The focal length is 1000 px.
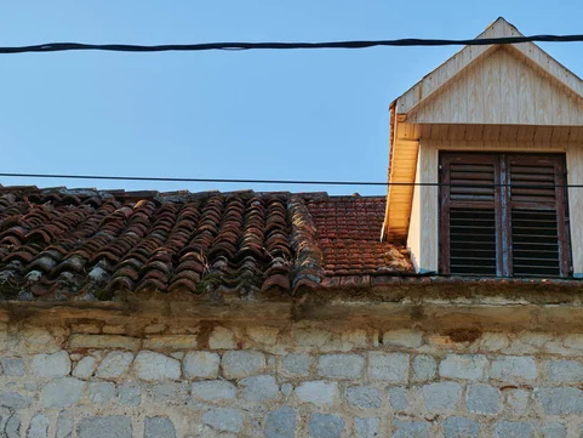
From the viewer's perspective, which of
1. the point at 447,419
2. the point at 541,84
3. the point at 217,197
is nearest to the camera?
the point at 447,419

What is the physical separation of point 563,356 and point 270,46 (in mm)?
2974

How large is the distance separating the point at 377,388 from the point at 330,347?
1.46ft

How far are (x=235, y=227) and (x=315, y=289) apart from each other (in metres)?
1.82

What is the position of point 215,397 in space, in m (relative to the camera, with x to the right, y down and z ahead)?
(-0.53, 1.24, 6.97)

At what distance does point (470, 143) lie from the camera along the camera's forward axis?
8.29 metres

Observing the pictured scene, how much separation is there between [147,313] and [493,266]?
2.73 meters

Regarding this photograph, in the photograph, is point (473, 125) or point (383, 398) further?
point (473, 125)

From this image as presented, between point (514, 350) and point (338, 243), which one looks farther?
point (338, 243)

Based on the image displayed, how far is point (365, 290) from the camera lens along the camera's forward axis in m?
6.87

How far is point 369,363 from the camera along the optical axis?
7036 mm

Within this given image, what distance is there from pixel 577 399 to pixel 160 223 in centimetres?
378

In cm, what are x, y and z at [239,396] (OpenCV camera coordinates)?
(-36, 123, 697)

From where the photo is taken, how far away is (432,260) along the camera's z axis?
7.76 m

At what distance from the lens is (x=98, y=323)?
283 inches

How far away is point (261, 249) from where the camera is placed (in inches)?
297

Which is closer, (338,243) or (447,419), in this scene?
(447,419)

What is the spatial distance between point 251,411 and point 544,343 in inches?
83.1

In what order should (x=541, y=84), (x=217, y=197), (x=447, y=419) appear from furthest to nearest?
(x=217, y=197), (x=541, y=84), (x=447, y=419)

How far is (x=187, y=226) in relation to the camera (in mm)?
8549

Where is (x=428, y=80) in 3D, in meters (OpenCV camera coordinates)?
(1.11, -1.12, 8.10)

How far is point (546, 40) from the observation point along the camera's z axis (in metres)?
6.01

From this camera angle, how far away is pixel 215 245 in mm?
7648
